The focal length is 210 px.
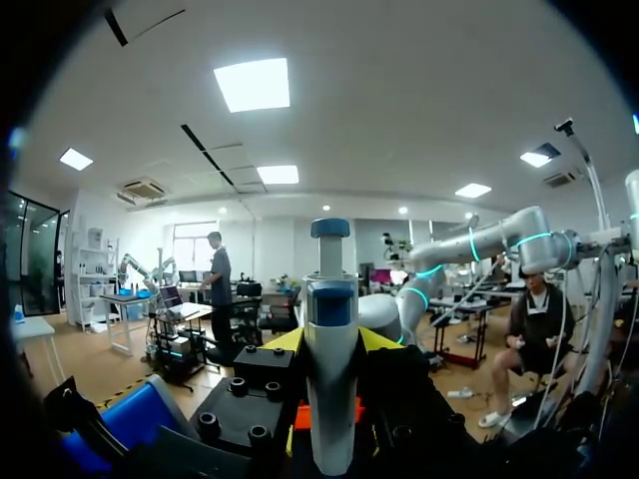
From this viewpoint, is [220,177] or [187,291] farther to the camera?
[187,291]

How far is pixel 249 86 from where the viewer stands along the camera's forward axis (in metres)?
1.236

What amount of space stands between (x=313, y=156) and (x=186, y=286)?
15.001ft

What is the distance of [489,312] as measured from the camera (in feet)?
11.599

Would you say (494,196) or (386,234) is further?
(494,196)

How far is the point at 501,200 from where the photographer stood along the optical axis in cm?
383.2

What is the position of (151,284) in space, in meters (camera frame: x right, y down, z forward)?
(-2.151, 0.425, 1.861)

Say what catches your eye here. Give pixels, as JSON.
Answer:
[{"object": "pipette", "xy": [329, 289]}]

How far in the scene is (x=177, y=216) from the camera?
4.211 metres

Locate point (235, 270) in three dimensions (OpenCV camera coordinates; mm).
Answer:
(-2349, 529, 4899)

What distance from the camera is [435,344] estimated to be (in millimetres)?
2256

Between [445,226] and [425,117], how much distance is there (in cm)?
498.4

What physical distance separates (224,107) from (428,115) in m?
2.014

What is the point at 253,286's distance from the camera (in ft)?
8.155

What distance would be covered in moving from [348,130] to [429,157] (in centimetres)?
127.4

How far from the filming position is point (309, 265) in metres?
5.229

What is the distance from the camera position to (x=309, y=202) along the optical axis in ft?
13.842

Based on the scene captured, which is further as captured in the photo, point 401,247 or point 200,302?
point 200,302
